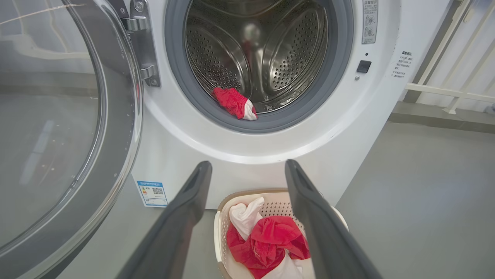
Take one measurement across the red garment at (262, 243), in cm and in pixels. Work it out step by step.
True span ≈ 17.1 cm
Opposite edges: (232, 256), (298, 228)
Apparent span = √((298 - 232)² + (256 - 228)²) = 72 px
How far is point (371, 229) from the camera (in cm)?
57.9
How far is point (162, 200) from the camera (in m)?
0.536
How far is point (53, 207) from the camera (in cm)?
20.8
